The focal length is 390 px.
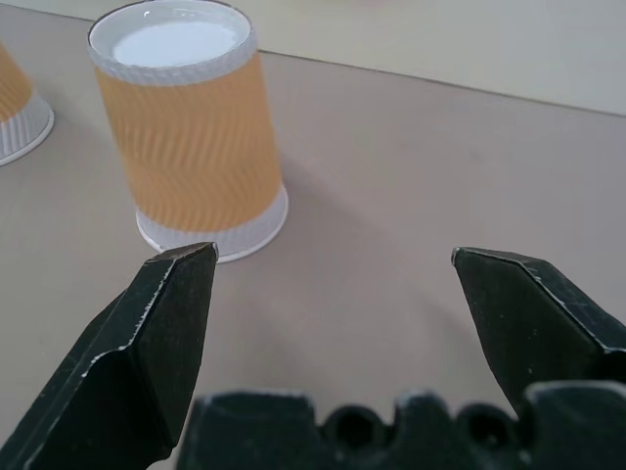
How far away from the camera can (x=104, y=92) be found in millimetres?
130

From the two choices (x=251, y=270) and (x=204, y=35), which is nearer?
(x=204, y=35)

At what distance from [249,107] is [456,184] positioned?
12.8 cm

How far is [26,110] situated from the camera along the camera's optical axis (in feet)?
0.698

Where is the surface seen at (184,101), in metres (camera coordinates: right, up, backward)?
(-0.038, 0.040, -0.120)

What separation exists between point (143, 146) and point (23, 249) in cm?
8.6

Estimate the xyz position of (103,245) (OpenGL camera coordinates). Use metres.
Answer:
(-0.093, -0.007, -0.174)

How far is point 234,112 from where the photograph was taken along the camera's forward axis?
127 mm

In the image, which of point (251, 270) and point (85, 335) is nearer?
point (85, 335)

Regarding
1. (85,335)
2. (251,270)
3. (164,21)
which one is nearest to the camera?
(85,335)

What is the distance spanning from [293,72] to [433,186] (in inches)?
5.54

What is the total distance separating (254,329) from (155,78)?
0.093 m

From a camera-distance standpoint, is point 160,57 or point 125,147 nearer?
point 160,57

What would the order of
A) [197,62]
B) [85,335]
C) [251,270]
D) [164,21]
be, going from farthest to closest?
[251,270] → [164,21] → [197,62] → [85,335]

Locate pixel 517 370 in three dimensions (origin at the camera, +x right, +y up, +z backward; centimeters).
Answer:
(4.2, -2.8, -7.7)

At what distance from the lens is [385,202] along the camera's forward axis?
19.9 cm

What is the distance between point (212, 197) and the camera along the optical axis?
145 mm

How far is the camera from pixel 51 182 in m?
0.201

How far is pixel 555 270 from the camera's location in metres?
0.074

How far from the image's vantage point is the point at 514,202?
20.1 centimetres

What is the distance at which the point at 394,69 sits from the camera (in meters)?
0.289

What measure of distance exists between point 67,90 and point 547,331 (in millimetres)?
297

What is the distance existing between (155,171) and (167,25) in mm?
51
